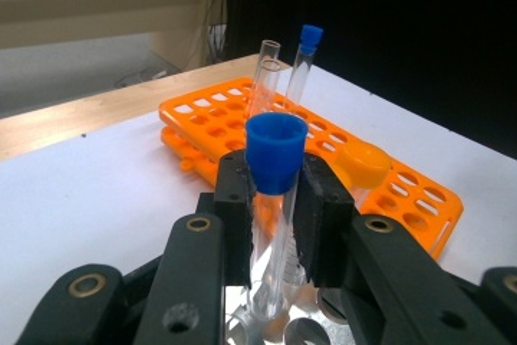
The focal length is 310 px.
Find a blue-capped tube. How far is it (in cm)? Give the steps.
Pixel: (276, 130)
Endpoints: (276, 114), (276, 316)
Size in the image = 316 - 114 = 202 px
Actual size ≈ 6.6 cm
Depth = focal length × actual size / size in the image = 310 × 6.6 / 202 = 10.1 cm
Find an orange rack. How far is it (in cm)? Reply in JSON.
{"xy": [204, 114], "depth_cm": 28.0}
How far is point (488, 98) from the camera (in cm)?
85.3
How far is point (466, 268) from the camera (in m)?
0.25
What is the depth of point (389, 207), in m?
0.23
